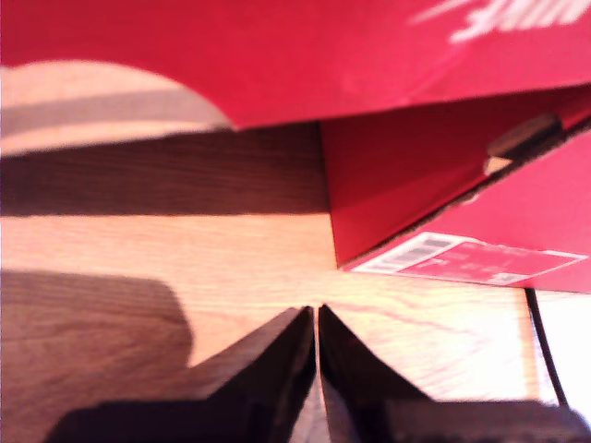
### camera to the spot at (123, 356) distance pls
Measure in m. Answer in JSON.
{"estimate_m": 0.121}

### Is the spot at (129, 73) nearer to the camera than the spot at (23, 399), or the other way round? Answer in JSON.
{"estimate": "spot at (129, 73)"}

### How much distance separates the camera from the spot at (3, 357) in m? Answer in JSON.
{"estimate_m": 0.107}

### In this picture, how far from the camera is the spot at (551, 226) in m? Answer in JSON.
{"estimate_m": 0.139}

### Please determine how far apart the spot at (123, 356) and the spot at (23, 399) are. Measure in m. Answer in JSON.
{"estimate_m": 0.025}

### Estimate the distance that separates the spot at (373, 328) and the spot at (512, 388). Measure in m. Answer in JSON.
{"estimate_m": 0.081}

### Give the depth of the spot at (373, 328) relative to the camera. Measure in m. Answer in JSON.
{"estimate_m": 0.170}

